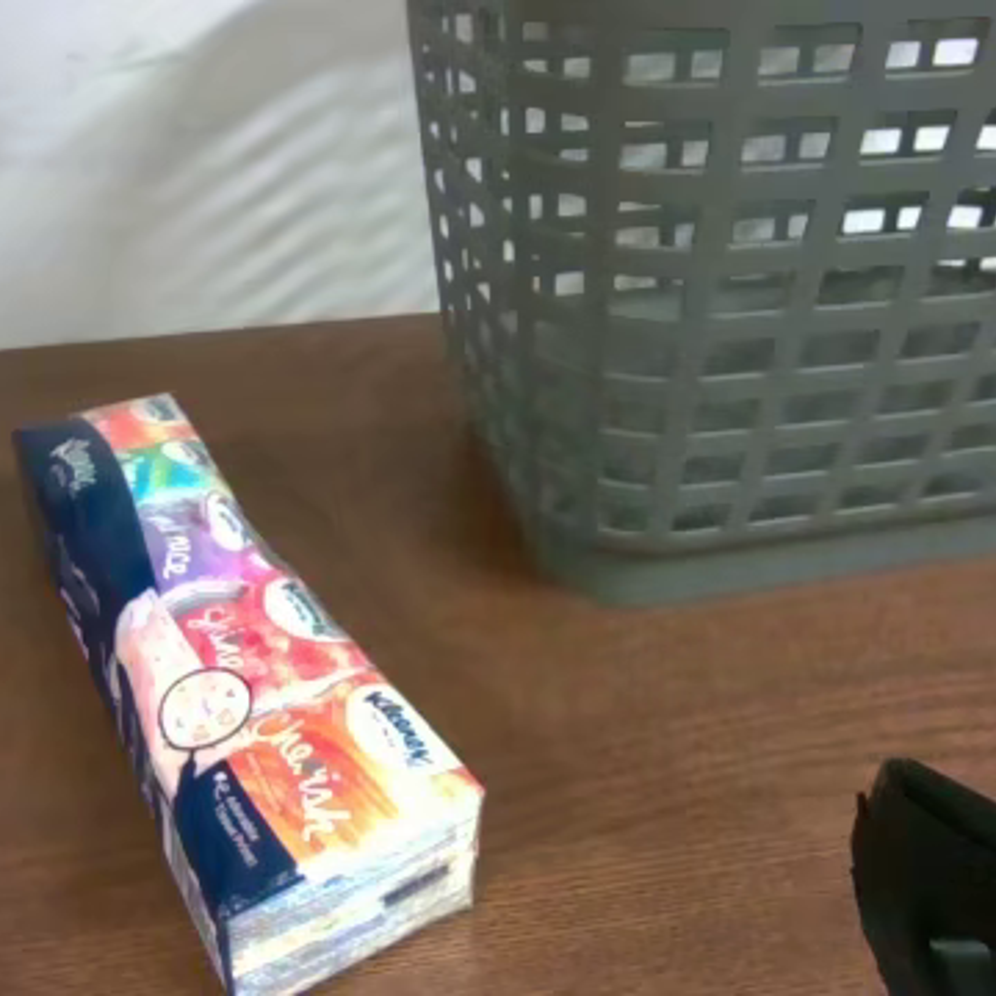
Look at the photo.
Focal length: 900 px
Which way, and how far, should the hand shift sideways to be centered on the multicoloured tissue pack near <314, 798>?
Left: 27 mm.
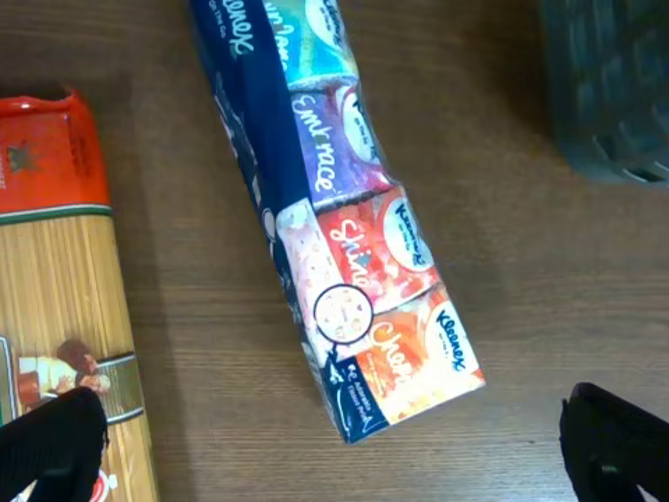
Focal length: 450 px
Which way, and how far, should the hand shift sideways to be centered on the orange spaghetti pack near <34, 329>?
Left: 146 mm.
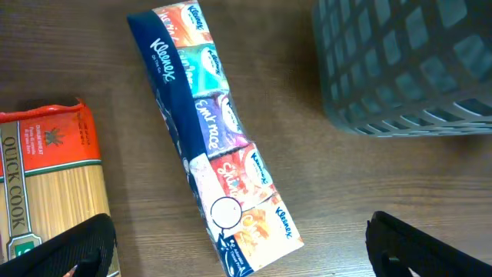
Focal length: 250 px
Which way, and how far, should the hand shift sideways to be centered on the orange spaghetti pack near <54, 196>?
Left: 169 mm.
